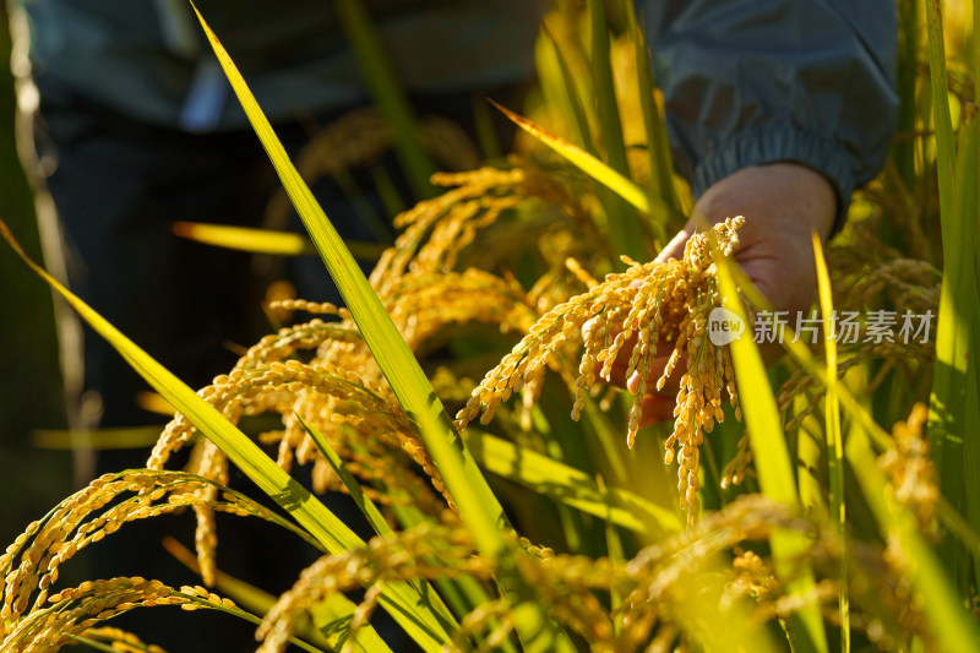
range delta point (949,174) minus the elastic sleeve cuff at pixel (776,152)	-0.145 metres
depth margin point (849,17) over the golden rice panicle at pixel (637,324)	0.208 metres
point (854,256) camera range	0.997 metres
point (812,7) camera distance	0.935 metres
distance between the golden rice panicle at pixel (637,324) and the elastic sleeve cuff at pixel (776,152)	0.246 metres
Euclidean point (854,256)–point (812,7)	0.183 metres
